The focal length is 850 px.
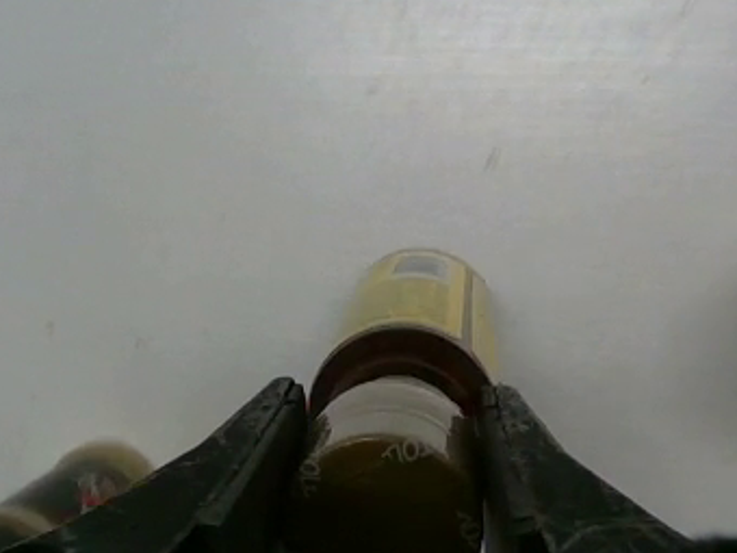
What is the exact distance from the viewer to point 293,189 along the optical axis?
0.993 ft

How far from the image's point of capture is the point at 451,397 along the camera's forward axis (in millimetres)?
142

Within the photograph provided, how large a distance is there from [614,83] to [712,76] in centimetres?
3.3

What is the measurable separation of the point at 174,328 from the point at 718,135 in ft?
0.664

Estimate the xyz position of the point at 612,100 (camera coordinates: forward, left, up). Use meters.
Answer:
(0.286, -0.083, 0.059)

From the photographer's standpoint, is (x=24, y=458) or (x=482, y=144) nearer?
(x=482, y=144)

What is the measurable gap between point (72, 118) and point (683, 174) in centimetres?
21.5

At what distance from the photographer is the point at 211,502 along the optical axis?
93 mm

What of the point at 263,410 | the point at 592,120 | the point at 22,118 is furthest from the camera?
the point at 22,118

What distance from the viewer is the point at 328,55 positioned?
297mm

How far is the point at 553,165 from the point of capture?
290 millimetres

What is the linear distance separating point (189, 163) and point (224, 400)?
0.086 metres

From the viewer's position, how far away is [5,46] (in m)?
0.311

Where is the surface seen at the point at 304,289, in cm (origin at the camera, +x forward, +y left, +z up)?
(30.6, 2.2, -0.5)

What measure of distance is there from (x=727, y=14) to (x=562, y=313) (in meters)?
0.114

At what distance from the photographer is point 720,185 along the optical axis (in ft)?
0.930

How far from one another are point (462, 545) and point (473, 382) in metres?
0.038

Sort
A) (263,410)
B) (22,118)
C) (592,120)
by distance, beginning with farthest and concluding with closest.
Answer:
(22,118) > (592,120) > (263,410)

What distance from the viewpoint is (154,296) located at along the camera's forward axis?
31.3 centimetres

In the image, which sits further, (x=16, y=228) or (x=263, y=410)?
(x=16, y=228)

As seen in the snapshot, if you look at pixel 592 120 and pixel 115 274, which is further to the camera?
pixel 115 274

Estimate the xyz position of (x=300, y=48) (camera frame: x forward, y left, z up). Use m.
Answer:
(0.298, 0.023, 0.078)

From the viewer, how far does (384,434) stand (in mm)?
114
